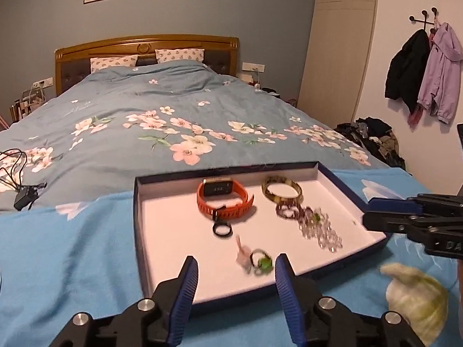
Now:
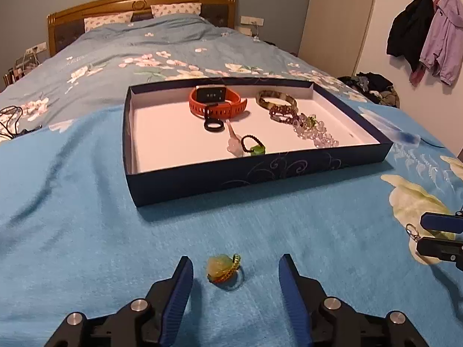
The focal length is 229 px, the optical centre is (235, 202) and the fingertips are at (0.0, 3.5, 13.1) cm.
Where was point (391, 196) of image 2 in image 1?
[388, 289]
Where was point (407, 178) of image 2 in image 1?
[405, 263]
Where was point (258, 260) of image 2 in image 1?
out of view
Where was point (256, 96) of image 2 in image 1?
[262, 184]
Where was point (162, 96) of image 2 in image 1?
[169, 187]
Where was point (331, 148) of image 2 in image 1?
[336, 259]
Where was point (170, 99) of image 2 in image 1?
[177, 190]
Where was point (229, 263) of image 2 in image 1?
out of view
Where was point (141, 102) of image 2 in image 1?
[148, 193]
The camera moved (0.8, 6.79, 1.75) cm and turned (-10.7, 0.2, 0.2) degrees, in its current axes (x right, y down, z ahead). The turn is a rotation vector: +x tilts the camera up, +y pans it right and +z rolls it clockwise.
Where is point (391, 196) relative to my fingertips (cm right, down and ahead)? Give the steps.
Same point in image 1: (388, 289)
Lens distortion: too large to triangulate
Estimated depth ≈ 21.0 cm
Right of the camera ≈ 17.2 cm
Down from the camera ≈ -0.7 cm
From the fingertips = (right, down, depth) - fingertips = (17.2, -0.7, 21.0) - (0.0, 3.5, 13.1) = (17.2, -4.2, 7.9) cm
Is that point where the fingertips would close? no
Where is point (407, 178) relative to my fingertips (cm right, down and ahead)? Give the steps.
Same point in image 1: (405, 263)
Lens distortion: too large to triangulate
Estimated depth ≈ 24.0 cm
Right of the camera ≈ 22.9 cm
Down from the camera ≈ -3.2 cm
From the fingertips = (right, down, depth) - fingertips = (22.9, -3.2, 24.0) - (0.0, 3.5, 13.1) = (22.9, -6.7, 10.9) cm
Is that point where the fingertips would close? no
